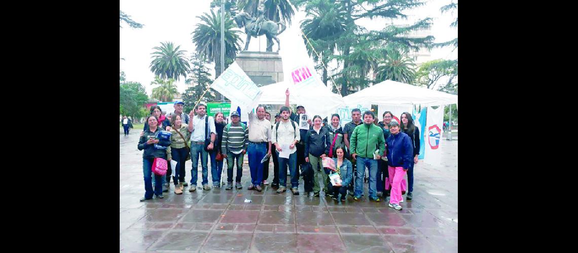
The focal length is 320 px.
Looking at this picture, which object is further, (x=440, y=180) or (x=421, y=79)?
(x=421, y=79)

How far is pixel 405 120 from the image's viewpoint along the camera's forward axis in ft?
20.2

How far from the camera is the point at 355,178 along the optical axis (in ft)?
21.5

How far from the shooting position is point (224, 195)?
243 inches

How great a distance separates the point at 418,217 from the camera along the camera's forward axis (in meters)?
4.91

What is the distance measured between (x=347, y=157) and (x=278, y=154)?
57.3 inches

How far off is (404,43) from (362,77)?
444cm

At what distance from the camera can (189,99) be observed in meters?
30.9

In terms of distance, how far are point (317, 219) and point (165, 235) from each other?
2078 millimetres

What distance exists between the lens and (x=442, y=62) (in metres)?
31.4

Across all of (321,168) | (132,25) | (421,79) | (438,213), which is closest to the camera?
(438,213)

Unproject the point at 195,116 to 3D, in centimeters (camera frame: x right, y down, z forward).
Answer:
(-192, -20, 659)

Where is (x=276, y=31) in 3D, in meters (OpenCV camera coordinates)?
(-0.77, -5.66, 19.00)

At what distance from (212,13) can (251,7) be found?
12.7m

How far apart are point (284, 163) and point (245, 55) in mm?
11352

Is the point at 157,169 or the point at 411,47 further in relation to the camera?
the point at 411,47

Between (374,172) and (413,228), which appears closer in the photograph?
(413,228)

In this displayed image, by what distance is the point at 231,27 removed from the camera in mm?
38562

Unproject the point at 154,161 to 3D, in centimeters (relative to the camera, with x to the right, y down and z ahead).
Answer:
(-238, 62, 566)

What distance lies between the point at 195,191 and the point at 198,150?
831 millimetres

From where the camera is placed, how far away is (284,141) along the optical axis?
630 cm

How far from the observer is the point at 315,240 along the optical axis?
386 centimetres

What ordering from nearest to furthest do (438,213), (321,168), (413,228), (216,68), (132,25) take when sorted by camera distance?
(413,228) < (438,213) < (321,168) < (132,25) < (216,68)
